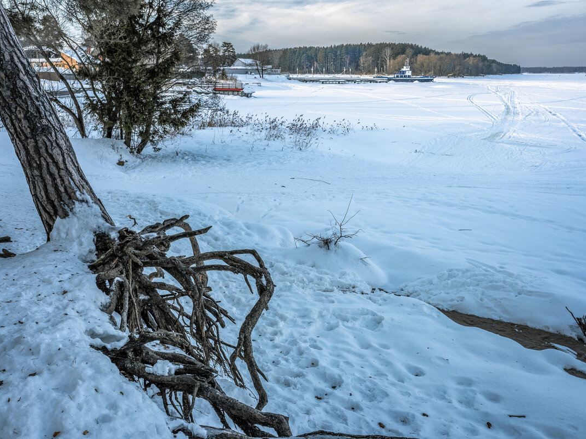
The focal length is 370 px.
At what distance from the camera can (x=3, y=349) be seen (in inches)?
60.0

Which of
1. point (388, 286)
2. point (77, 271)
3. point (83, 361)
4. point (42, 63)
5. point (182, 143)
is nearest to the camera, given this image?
point (83, 361)

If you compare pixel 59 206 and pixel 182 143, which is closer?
pixel 59 206

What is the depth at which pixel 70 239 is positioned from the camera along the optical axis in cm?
243

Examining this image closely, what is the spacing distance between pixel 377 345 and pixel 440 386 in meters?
0.70

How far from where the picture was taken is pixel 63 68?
11.6m

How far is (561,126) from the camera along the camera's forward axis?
60.8ft

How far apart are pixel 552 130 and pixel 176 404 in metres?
20.7

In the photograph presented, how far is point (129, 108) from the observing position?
34.3ft

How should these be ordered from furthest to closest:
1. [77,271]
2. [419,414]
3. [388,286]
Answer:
[388,286] → [419,414] → [77,271]

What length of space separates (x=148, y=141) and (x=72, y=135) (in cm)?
340

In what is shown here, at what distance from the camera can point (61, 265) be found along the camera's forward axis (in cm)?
221

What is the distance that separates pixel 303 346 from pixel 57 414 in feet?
7.87

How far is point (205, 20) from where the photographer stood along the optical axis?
10916 mm

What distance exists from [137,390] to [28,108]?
2.12 meters

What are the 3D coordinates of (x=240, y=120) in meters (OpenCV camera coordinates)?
(-2.54, -4.76, 17.96)

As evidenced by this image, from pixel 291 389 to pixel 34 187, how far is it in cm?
233

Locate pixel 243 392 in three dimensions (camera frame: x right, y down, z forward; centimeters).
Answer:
(-33, 116, 249)

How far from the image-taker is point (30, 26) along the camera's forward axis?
9.02m

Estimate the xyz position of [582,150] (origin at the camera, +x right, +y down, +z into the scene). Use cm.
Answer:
(1056, -253, 1359)

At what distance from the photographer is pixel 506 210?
7.75 meters

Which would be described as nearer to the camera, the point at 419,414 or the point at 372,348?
the point at 419,414

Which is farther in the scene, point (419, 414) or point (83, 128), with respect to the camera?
point (83, 128)
